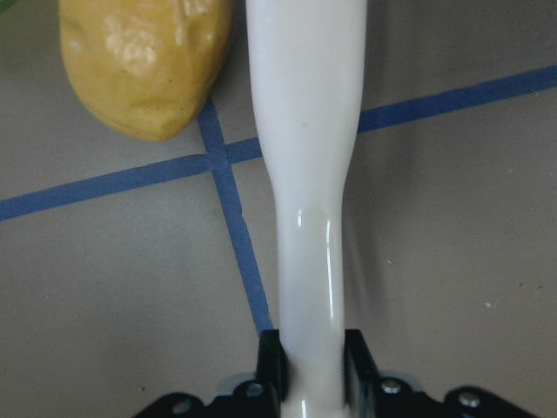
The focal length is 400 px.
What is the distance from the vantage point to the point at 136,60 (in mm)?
134

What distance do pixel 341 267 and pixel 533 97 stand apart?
134 mm

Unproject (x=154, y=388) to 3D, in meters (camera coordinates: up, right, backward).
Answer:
(-0.104, -0.073, -0.235)

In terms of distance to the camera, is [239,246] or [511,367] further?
[511,367]

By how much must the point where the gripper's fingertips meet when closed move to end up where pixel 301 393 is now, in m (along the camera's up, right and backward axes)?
(-0.005, -0.005, 0.021)

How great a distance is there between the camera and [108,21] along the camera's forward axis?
0.425 feet

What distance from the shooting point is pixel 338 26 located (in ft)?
0.410

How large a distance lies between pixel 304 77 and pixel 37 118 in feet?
0.464

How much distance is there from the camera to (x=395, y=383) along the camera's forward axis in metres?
0.113

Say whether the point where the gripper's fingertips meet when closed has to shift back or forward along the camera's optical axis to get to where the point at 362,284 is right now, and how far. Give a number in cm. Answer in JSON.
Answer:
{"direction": "forward", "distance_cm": 5.8}

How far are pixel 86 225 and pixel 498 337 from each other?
23.3 cm

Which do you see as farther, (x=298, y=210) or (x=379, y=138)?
(x=379, y=138)

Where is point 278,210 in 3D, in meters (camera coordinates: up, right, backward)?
(0.000, -0.001, -0.142)

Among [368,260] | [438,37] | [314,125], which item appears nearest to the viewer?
[314,125]

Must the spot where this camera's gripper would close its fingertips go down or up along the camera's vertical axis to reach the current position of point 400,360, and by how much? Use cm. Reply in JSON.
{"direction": "down", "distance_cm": 2.9}

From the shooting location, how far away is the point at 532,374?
23.5 cm

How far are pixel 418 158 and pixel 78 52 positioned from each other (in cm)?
15.4

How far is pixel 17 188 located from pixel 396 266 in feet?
0.653

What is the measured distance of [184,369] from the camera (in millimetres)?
232

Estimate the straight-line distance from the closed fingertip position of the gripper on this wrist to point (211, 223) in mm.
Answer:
85

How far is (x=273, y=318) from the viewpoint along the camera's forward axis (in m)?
0.224

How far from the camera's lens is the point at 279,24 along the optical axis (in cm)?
12.5

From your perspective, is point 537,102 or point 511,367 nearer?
point 537,102

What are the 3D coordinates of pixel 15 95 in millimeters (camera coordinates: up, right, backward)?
(55, -126, -191)

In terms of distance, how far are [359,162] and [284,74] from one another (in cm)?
8.5

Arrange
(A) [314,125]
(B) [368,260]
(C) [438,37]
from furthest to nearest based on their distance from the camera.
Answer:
(B) [368,260] > (C) [438,37] > (A) [314,125]

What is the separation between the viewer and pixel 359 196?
8.08 inches
